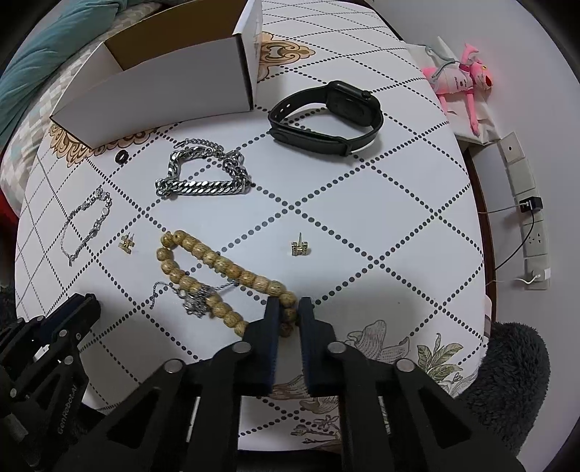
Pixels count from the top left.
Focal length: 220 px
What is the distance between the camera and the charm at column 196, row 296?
Roughly 0.127 m.
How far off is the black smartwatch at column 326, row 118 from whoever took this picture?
Roughly 0.145 m.
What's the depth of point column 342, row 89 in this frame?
Roughly 0.116 m.
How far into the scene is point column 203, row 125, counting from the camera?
Roughly 0.144 m.
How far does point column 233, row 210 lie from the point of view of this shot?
Roughly 0.135 m.
